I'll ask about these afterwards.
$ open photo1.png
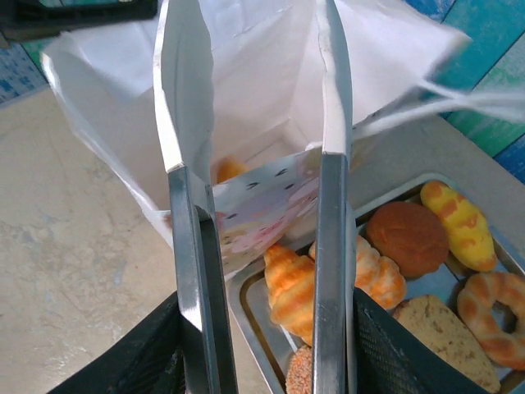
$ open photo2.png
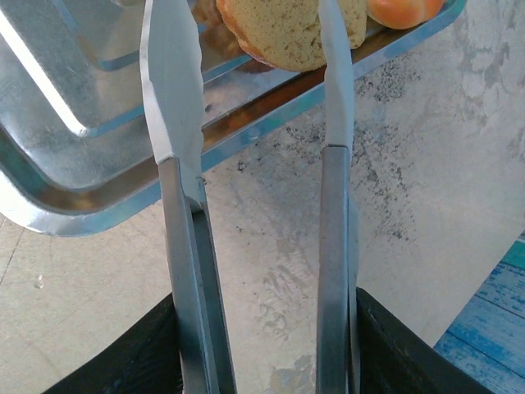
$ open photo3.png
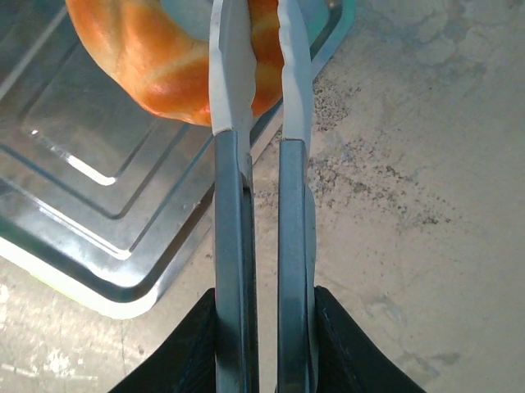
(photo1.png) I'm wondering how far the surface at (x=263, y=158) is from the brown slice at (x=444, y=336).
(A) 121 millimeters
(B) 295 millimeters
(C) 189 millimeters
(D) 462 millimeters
B
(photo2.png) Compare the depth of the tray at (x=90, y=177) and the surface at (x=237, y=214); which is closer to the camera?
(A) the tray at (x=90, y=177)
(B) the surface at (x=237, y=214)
A
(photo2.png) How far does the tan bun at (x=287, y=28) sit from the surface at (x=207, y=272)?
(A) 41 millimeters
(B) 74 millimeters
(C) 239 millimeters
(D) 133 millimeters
D
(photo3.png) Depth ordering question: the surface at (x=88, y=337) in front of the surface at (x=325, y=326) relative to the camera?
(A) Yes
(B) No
B
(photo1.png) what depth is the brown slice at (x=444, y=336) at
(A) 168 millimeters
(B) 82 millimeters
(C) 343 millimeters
C
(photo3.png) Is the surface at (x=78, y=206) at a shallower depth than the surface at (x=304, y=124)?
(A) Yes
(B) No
B
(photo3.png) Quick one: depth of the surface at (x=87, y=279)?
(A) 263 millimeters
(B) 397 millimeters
A
